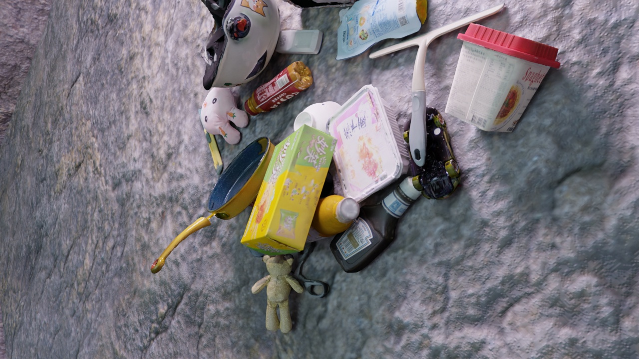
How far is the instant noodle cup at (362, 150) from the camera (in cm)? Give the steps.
Edges: (366, 84), (365, 198)
Actual size across the view ≈ 19.5 cm
Size in pixels = √((366 − 365)² + (198 − 84)²) = 114 px
Focal length ≈ 460 px
Distance from the camera = focal length × actual size ÷ size in pixels = 460 × 19.5 ÷ 114 = 78.7 cm
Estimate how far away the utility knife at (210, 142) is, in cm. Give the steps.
Edges: (201, 108), (220, 174)
Actual size across the view ≈ 17.7 cm
Size in pixels = √((220 − 201)² + (174 − 108)²) = 69 px
Distance from the camera = focal length × actual size ÷ size in pixels = 460 × 17.7 ÷ 69 = 118.0 cm
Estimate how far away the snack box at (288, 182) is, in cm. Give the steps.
Edges: (314, 128), (268, 255)
Actual size across the view ≈ 24.0 cm
Size in pixels = √((314 − 268)² + (255 − 128)²) = 135 px
Distance from the camera = focal length × actual size ÷ size in pixels = 460 × 24.0 ÷ 135 = 81.8 cm
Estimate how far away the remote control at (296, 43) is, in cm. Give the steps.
Edges: (277, 41), (322, 42)
Actual size across the view ≈ 9.5 cm
Size in pixels = √((322 − 277)² + (42 − 41)²) = 45 px
Distance from the camera = focal length × actual size ÷ size in pixels = 460 × 9.5 ÷ 45 = 97.1 cm
